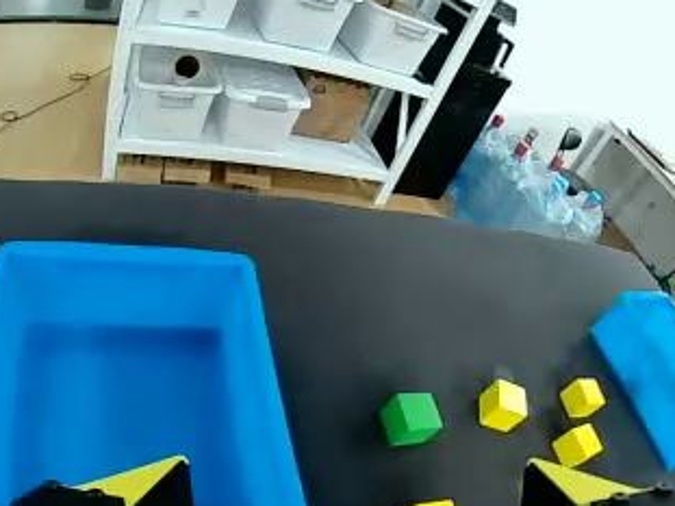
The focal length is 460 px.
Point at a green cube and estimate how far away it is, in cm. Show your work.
Position in the image: (409, 418)
Opposite edges: (386, 426), (437, 409)
Apparent size = √((437 − 386)² + (426 − 409)²) = 54 px
Real size ≈ 3.9 cm
Depth = focal length × real size ÷ apparent size = 460 × 3.9 ÷ 54 = 33.2 cm
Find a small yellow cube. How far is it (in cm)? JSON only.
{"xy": [578, 446], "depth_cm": 35.9}
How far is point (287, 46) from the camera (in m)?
1.290
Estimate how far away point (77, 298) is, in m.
0.262
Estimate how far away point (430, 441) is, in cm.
33.8
